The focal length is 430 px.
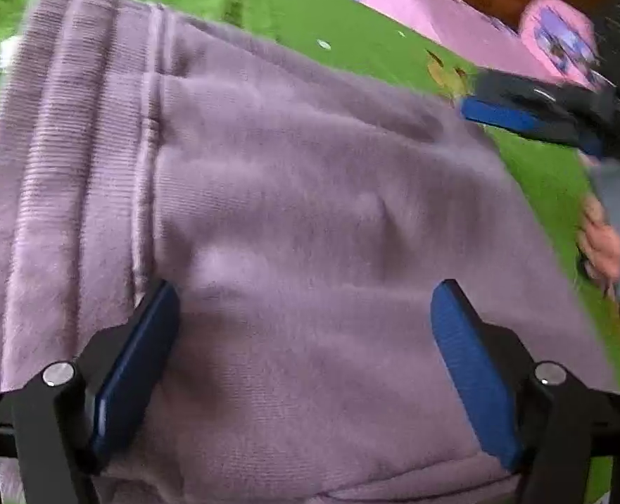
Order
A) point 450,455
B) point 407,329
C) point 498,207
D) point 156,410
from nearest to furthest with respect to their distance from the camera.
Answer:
point 156,410, point 450,455, point 407,329, point 498,207

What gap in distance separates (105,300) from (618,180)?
10.83 inches

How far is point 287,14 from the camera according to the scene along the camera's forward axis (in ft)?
1.162

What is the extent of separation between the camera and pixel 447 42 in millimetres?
892

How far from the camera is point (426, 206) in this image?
0.632ft

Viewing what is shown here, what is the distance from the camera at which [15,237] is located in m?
0.095

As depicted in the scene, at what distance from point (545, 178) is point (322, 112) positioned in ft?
1.300

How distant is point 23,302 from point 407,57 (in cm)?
45.5

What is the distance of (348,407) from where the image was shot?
114 millimetres

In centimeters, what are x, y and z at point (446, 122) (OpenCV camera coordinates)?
(9.9, -9.1, 29.2)

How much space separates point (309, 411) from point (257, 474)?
0.023 metres

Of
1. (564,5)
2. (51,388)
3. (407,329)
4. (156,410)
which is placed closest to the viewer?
(51,388)

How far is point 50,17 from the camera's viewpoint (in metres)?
0.121

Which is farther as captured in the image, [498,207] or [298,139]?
[498,207]

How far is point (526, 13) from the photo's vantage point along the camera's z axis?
142.5 cm

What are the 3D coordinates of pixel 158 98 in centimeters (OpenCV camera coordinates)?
(-5.2, -5.1, 13.6)

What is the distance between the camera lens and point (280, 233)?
0.137 meters

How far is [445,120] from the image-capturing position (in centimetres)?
29.2

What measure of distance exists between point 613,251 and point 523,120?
11.1cm

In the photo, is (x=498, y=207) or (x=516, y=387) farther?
(x=498, y=207)

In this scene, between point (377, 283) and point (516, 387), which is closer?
point (516, 387)

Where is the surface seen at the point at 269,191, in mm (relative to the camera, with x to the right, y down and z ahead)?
(-13, -20, 141)
